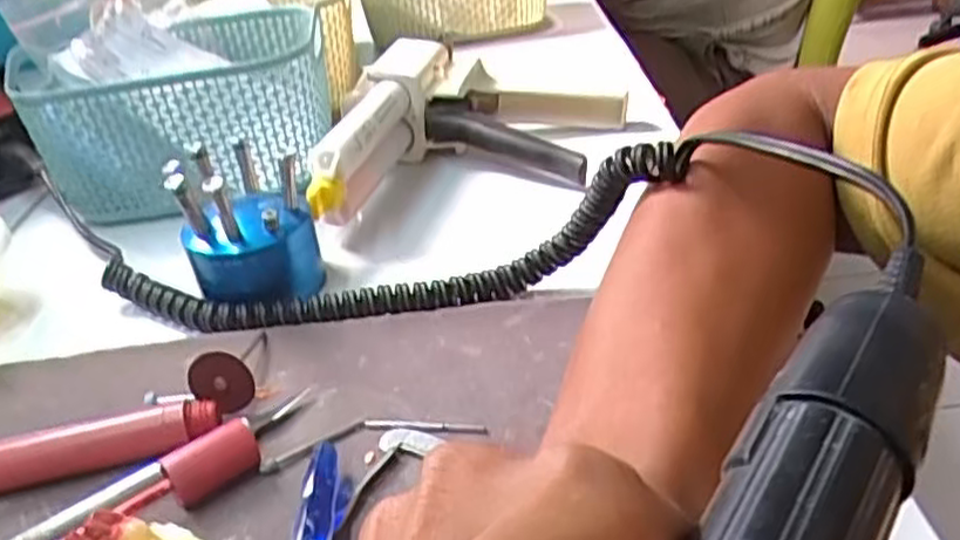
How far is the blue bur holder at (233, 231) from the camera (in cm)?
37.8
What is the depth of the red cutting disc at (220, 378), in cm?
31.4
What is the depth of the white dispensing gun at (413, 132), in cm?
47.5
